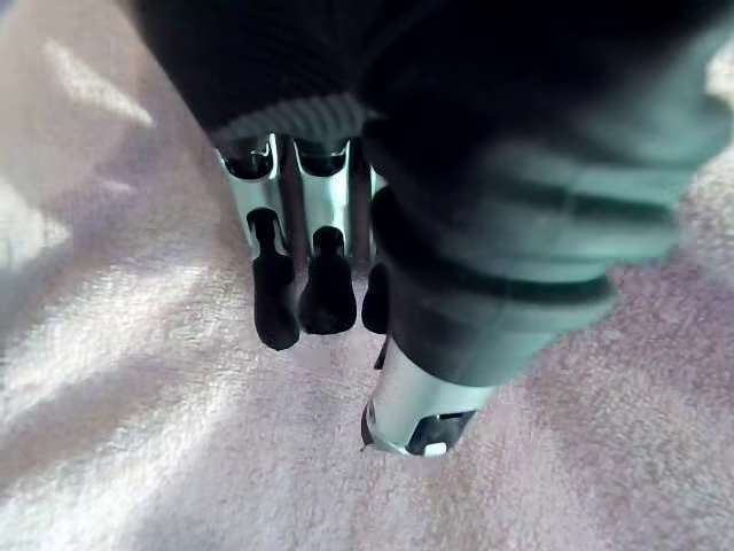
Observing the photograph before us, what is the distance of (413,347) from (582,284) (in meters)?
0.034

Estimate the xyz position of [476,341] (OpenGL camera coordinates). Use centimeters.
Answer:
(1.9, -1.0, -6.7)

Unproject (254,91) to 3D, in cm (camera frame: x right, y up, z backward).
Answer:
(-2.6, 4.2, -7.2)

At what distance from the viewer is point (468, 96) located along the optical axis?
0.162 feet

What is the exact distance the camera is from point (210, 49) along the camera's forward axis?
66mm

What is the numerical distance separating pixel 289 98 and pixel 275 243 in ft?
0.188

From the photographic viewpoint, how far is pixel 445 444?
9.3 centimetres

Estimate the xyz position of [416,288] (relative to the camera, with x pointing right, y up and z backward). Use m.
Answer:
(0.007, 0.000, -0.065)

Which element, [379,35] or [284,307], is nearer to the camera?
[379,35]

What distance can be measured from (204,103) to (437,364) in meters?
0.077

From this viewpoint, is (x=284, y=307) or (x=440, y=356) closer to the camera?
(x=440, y=356)

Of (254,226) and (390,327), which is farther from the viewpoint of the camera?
(254,226)

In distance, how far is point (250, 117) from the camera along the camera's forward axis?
0.258 ft

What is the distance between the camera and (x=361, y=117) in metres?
0.071

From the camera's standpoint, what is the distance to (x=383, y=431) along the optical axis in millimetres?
96

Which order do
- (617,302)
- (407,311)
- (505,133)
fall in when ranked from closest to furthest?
(505,133), (407,311), (617,302)

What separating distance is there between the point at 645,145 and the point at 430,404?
2.46 inches

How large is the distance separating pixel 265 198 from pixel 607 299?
0.099 metres

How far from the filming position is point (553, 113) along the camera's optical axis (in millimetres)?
46

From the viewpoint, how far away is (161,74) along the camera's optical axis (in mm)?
112

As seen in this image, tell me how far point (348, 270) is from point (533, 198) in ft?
0.261

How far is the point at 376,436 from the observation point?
0.103 meters

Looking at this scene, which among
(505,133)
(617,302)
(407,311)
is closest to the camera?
(505,133)
